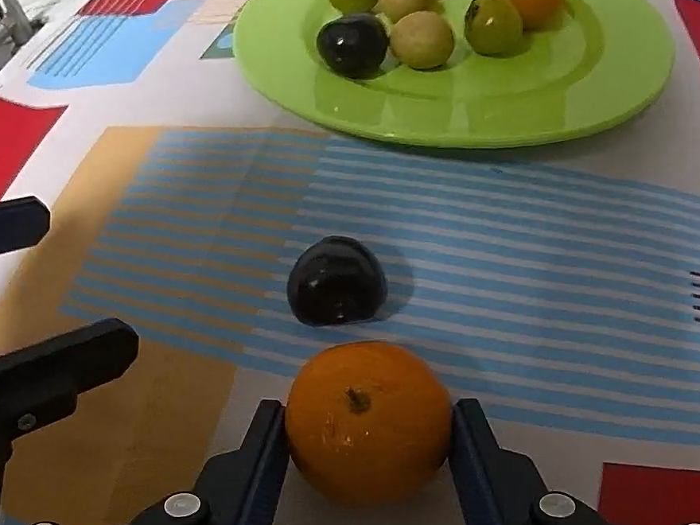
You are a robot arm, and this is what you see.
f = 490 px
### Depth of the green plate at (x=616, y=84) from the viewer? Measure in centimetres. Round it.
17 cm

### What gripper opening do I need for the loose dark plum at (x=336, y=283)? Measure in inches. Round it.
1 in

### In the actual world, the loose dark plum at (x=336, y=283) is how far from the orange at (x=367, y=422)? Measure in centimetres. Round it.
4 cm

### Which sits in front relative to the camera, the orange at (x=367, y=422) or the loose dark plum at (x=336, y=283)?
the orange

